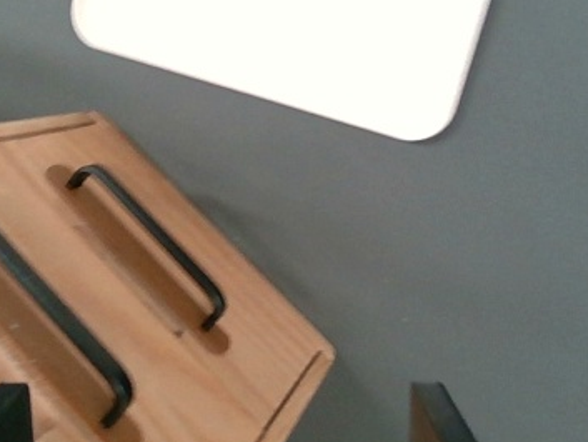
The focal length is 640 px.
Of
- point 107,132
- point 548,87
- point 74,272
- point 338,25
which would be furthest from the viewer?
point 107,132

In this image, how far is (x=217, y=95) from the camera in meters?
0.599

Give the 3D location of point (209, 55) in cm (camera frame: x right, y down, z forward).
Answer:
(-8.0, -15.5, 58.8)

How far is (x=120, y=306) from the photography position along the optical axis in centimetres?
46.1

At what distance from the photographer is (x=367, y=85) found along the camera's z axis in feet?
1.813

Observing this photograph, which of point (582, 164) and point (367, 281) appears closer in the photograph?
point (582, 164)

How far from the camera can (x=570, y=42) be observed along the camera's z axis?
0.498 meters

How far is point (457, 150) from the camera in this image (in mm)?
546

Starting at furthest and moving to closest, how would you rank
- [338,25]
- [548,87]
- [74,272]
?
[338,25], [548,87], [74,272]

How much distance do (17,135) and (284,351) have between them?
0.962 ft

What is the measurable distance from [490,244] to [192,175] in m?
0.283

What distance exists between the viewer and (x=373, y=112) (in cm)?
55.7

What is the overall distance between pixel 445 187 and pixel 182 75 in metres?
0.265

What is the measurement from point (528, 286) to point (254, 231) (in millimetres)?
250

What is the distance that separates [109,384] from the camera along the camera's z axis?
376 mm

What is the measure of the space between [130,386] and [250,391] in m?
0.140

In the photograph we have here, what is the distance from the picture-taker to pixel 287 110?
58.2 cm

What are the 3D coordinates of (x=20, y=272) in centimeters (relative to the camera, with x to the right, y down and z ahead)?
(-16.2, 3.1, 37.3)

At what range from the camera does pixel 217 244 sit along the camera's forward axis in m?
0.618

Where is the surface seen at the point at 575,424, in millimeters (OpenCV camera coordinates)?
(241, 174, 578)

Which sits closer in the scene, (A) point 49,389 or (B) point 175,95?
(A) point 49,389

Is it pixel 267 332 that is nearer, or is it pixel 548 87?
pixel 548 87

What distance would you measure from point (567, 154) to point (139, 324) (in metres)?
0.357
